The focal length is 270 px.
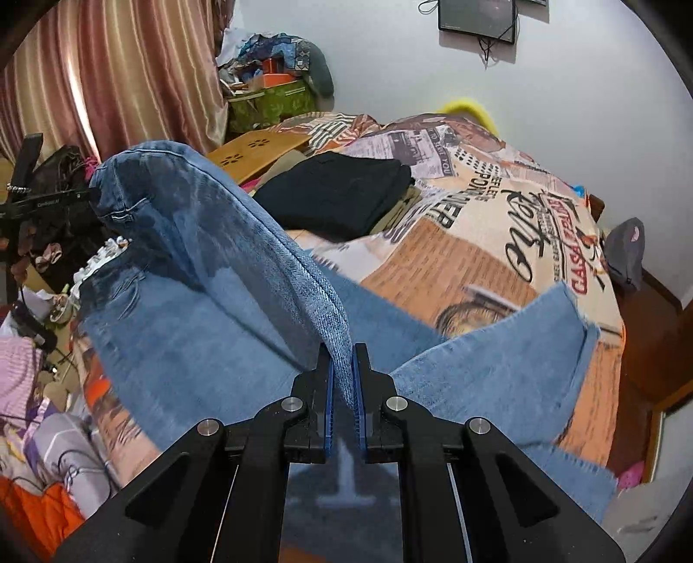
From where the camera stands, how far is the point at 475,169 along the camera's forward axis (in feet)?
1.776

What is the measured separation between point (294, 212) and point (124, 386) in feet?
1.117

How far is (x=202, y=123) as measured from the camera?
1.359m

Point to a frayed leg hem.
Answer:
(572, 312)

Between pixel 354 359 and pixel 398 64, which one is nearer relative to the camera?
pixel 354 359

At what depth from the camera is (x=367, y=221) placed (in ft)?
1.208

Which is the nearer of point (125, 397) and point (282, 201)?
point (125, 397)

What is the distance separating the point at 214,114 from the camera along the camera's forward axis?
138.0cm

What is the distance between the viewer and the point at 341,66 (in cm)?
127.5

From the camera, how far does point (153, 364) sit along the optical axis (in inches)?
7.88

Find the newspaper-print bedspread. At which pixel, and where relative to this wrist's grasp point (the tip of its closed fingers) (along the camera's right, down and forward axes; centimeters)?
(520, 217), offset (30.5, -15.5, 23.5)

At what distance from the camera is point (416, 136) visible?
2.038 feet

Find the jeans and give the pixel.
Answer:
(225, 260)

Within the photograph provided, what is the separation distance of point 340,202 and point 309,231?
2.67 inches

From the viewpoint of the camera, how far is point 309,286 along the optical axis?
134 mm

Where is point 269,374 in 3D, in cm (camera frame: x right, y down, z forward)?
(-5.2, 6.6, 19.1)

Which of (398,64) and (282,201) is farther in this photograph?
(398,64)

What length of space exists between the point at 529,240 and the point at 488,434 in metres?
0.388

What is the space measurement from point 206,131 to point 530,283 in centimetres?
189.4

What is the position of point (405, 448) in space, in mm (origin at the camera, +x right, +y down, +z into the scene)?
(18, 44, 63)
